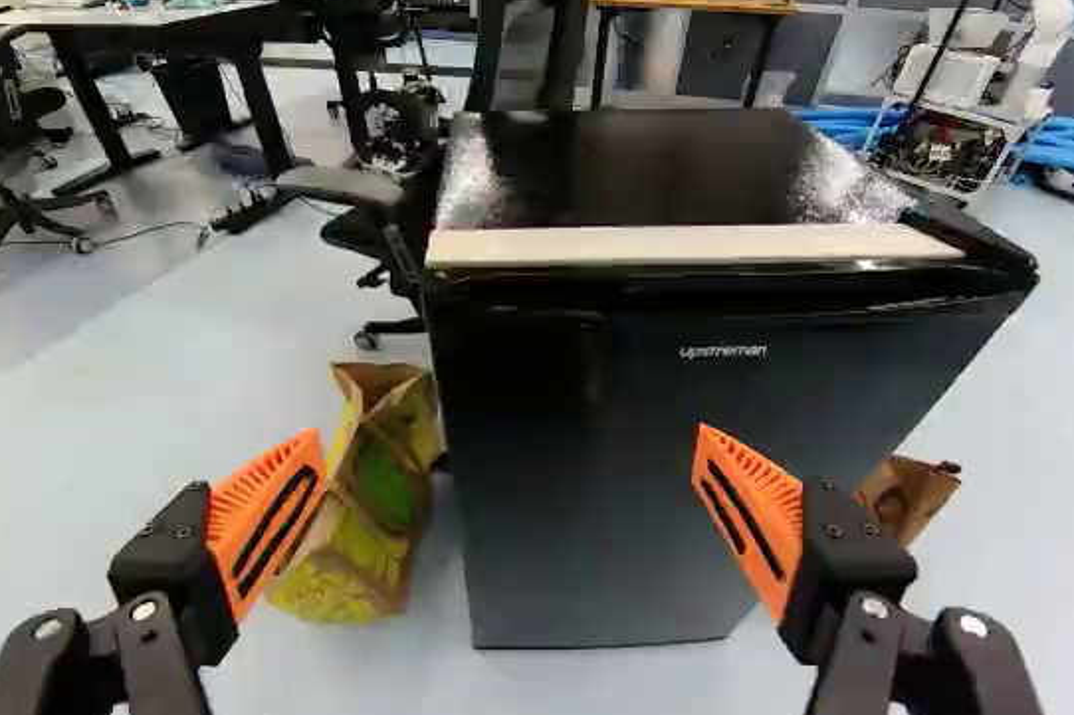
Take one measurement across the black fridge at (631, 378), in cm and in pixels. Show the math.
True span: about 44.6 cm
Endpoints: (439, 381), (959, 374)
Span in the image = sqrt((959 - 439)^2 + (381 - 374)^2) = 520 px
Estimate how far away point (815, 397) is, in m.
0.414
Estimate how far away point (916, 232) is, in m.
0.381
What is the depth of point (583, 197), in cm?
43.2
